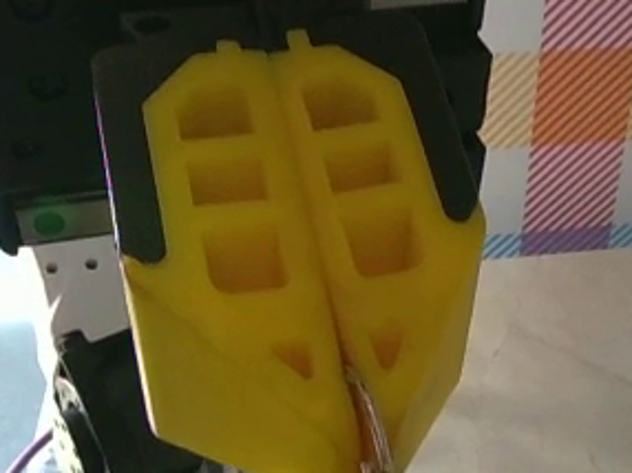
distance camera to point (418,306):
11cm
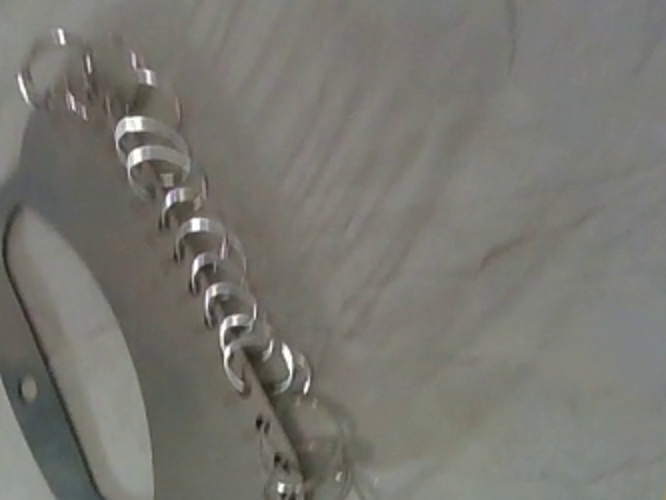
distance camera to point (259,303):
21cm
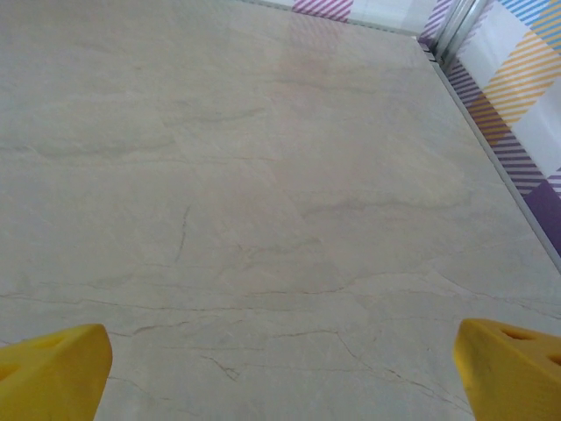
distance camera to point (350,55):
44cm
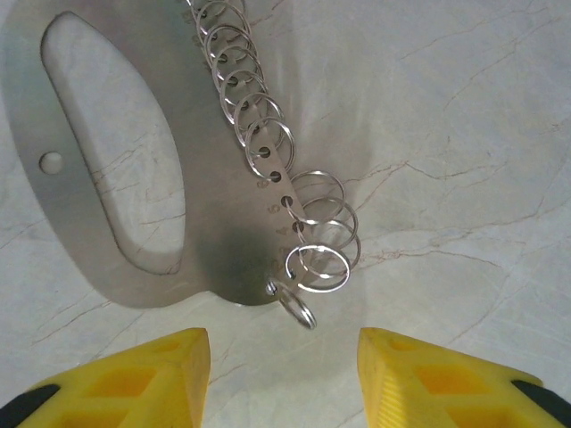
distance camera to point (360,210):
14cm
